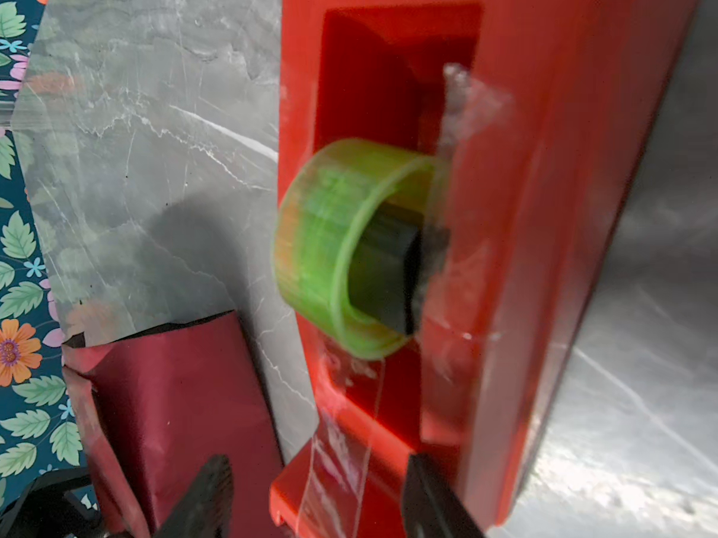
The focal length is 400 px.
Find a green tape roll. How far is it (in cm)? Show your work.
Location: (358, 176)
Edges: (333, 338), (364, 140)
Size in pixels = √((364 − 333)² + (338 − 140)²) = 200 px
Physical size ≈ 3.5 cm
Depth = focal length × physical size ÷ size in pixels = 400 × 3.5 ÷ 200 = 7.0 cm
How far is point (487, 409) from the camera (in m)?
0.077
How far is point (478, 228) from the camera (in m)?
0.060
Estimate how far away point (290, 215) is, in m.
0.075
